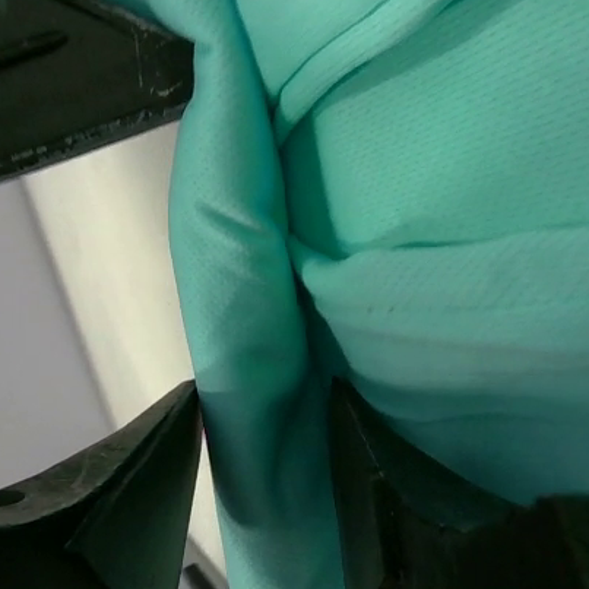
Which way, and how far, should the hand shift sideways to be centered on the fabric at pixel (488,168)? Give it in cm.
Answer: For the fabric at pixel (488,168): 3.6 centimetres to the right.
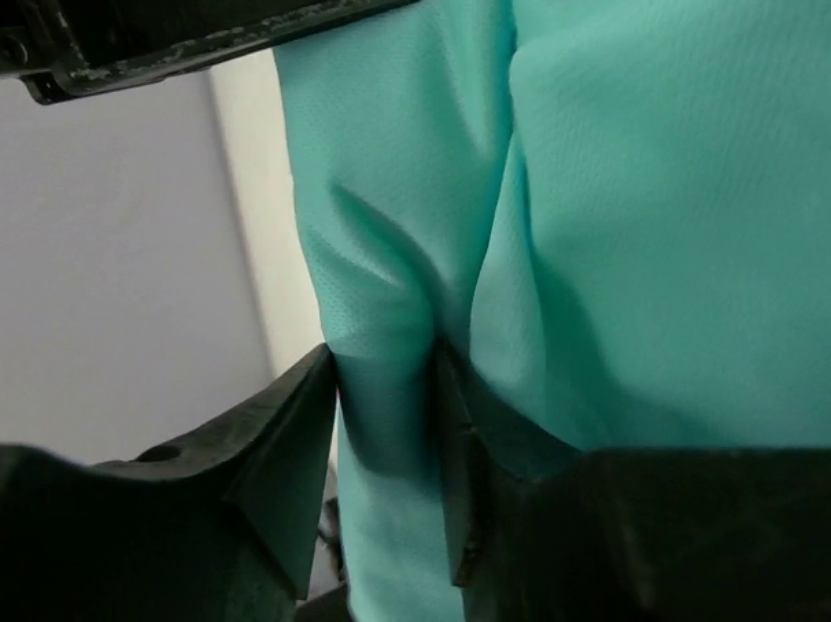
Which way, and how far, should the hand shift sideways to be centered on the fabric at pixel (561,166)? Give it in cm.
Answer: For the fabric at pixel (561,166): 3.6 centimetres to the right.
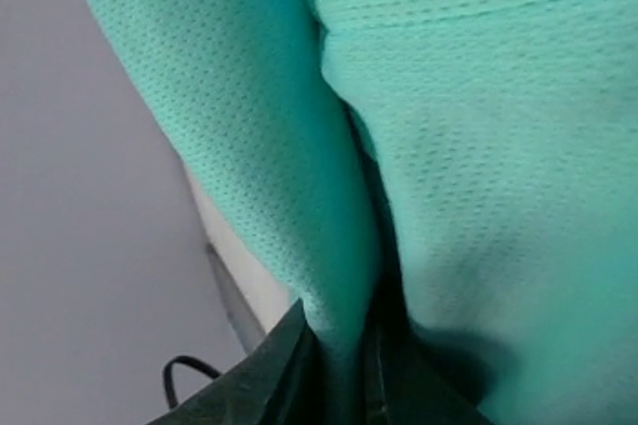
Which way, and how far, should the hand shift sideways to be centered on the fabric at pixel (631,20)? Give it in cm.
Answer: For the fabric at pixel (631,20): 2.6 centimetres to the right.
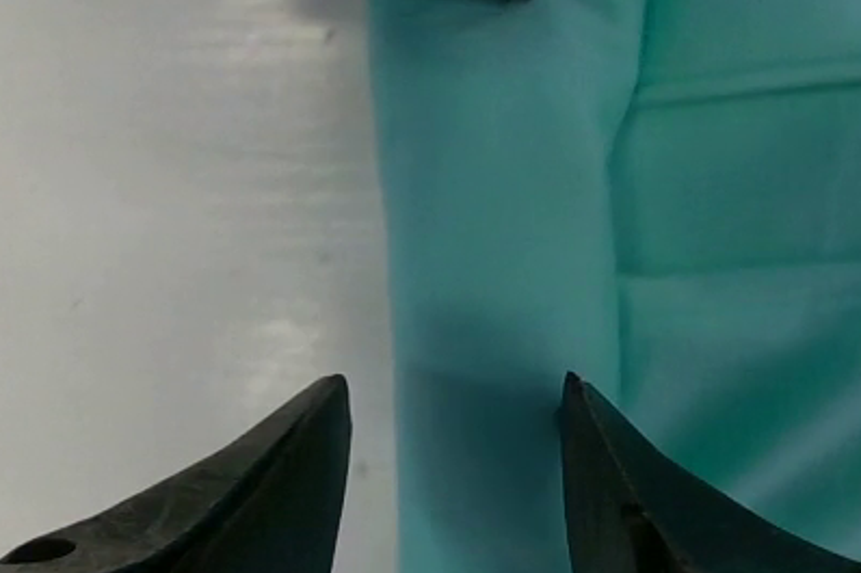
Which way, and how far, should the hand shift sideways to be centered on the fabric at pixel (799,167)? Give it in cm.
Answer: For the fabric at pixel (799,167): 6.8 centimetres to the right.
